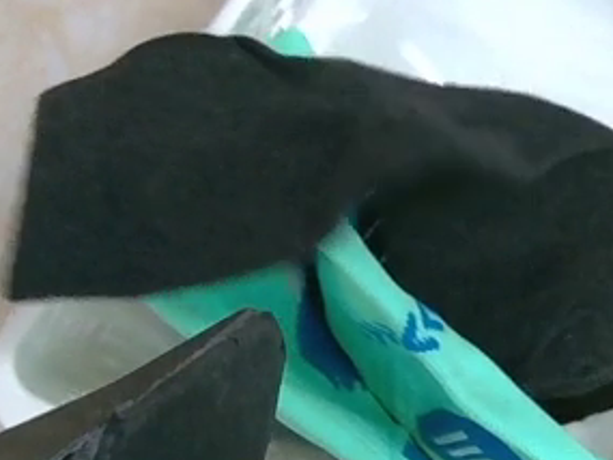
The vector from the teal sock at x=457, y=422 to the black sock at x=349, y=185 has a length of 7.5 cm.
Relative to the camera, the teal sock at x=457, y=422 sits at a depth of 26.3 cm.
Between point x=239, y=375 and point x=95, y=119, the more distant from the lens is point x=95, y=119.
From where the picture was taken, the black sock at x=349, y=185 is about 24.6 cm away.
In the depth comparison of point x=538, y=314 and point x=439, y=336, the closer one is point x=439, y=336.
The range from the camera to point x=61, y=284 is 23.5 cm.
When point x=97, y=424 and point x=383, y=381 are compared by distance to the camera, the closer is point x=97, y=424.
